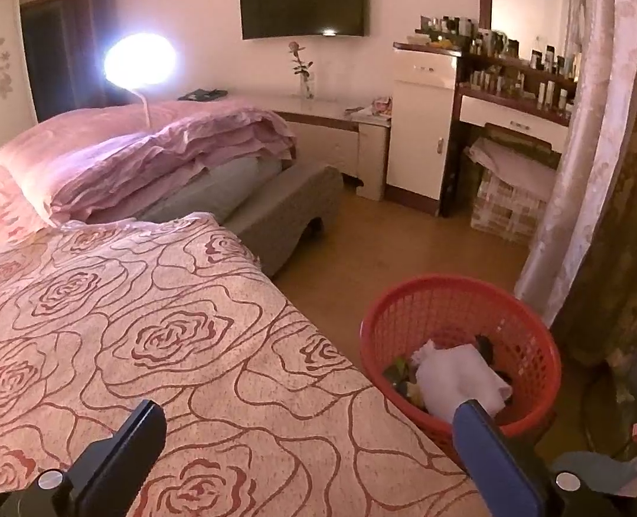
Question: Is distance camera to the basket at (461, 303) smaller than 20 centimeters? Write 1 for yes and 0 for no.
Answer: 0

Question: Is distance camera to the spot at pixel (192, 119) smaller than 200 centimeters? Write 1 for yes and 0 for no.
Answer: 1

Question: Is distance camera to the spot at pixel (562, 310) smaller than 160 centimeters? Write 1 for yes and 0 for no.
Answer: 1

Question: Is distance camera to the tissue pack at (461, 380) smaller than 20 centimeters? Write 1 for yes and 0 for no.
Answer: 0

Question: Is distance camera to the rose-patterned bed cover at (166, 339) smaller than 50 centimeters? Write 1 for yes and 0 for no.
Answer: 1

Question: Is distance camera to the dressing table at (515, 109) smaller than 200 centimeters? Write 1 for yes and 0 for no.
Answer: 1

